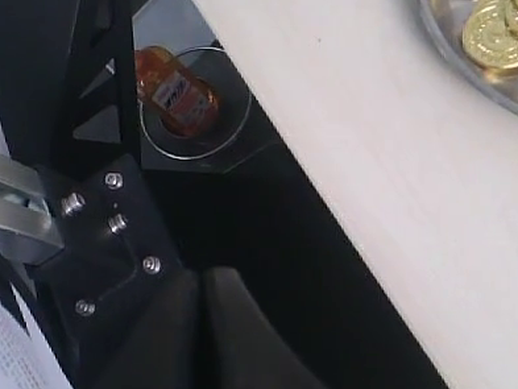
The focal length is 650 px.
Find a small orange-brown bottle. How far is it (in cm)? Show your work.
Position in the image: (173, 91)
Edges: (153, 109), (190, 72)
Span in the image = √((190 - 153)² + (109 - 72)²) = 52 px
Actual span ≈ 10.5 cm
Depth = focal length · actual span / span in the image = 650 · 10.5 / 52 = 131.2 cm
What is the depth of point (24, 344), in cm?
43.8
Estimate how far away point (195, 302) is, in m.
0.10
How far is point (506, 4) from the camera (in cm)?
32.1
